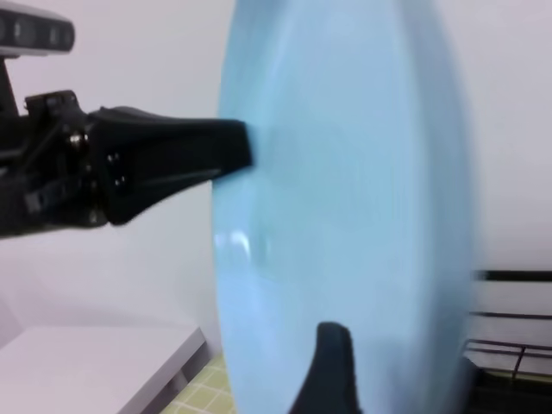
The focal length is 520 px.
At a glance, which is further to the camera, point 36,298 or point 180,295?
point 36,298

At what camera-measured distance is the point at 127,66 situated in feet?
2.246

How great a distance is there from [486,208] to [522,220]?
0.111 ft

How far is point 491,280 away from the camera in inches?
22.55

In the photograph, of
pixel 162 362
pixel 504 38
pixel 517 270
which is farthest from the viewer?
pixel 162 362

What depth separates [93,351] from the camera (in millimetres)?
974

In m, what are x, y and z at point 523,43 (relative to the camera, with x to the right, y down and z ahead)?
(0.201, -0.140, 0.413)

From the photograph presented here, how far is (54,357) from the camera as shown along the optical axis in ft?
3.334

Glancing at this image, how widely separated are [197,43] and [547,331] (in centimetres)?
50.1

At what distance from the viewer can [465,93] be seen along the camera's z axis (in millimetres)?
466

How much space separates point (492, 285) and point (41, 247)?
85.9 centimetres

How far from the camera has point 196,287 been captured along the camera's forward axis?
875mm

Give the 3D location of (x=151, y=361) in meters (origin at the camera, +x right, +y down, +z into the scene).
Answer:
(-0.190, 0.229, 0.867)

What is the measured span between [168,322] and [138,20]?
542mm

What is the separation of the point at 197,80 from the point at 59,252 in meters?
0.571

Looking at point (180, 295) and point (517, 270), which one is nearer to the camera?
point (517, 270)

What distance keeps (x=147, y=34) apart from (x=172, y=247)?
1.110 feet

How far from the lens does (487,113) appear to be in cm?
46.1

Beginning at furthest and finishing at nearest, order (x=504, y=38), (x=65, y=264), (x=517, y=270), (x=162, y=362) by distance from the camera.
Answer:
(x=65, y=264) → (x=162, y=362) → (x=517, y=270) → (x=504, y=38)

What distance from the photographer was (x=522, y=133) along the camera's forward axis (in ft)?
1.492

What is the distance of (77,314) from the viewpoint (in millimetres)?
1142

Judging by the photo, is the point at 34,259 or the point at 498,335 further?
the point at 34,259

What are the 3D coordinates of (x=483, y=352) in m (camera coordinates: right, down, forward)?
(0.250, 0.150, 0.611)
